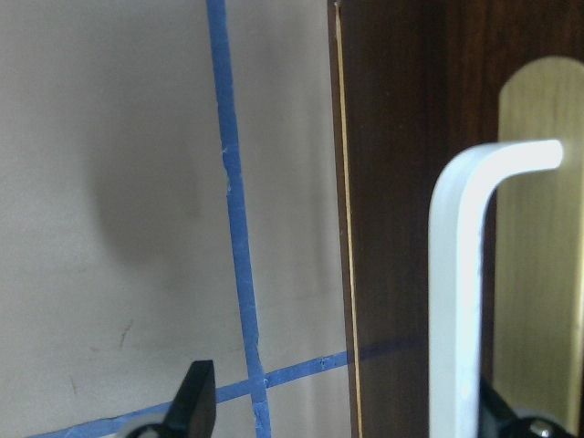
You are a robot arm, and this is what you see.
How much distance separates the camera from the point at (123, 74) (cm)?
21.5 centimetres.
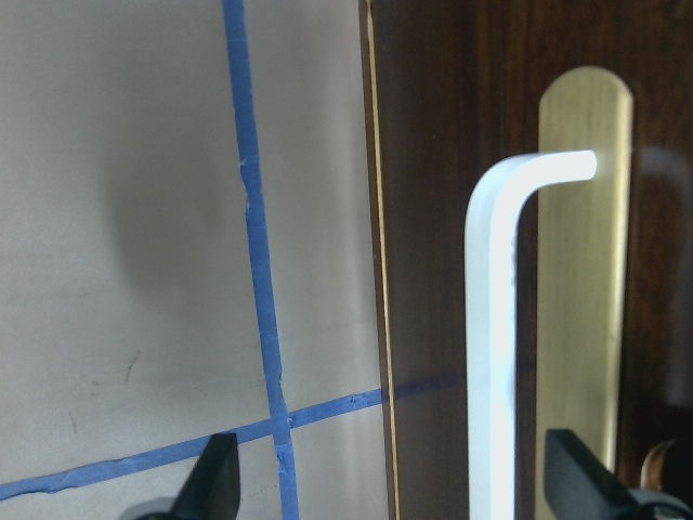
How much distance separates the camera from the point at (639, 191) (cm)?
12.1 centimetres.
